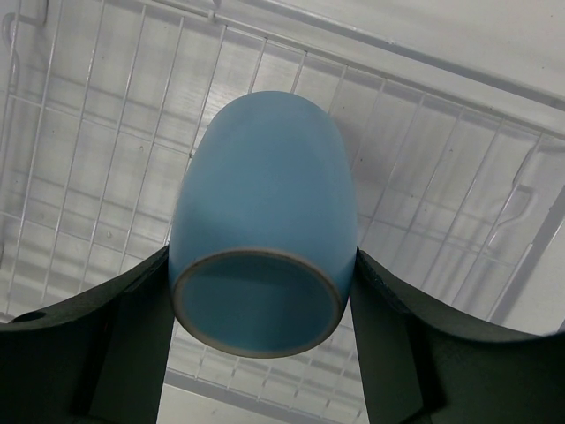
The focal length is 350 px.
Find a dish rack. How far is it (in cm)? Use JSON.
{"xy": [116, 86], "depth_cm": 27.0}
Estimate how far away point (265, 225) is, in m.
0.109
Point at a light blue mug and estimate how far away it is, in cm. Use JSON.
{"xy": [263, 243], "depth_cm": 10.6}
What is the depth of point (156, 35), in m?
0.260
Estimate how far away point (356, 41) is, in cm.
25.0
